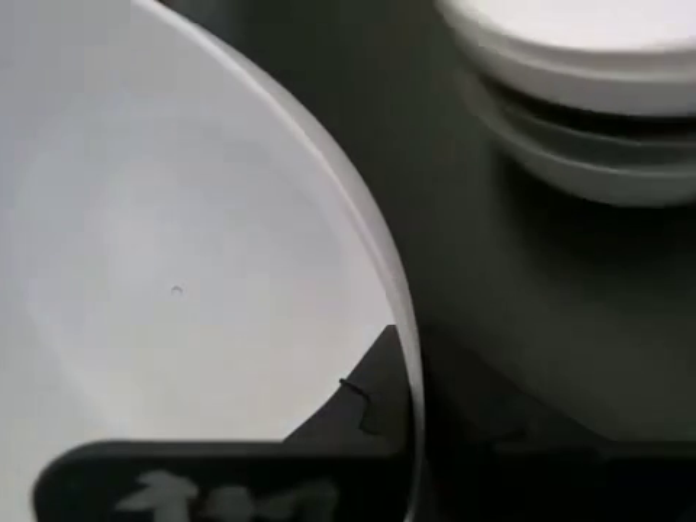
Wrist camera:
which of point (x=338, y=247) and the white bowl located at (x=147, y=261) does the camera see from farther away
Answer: white bowl located at (x=147, y=261)
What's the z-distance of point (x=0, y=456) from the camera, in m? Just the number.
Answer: 0.146
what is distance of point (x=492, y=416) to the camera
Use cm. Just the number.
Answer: 6.3
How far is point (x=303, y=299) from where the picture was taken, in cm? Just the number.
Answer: 12.9
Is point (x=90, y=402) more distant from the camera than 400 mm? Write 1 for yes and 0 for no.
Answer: 0
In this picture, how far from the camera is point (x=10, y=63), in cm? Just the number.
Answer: 12.2
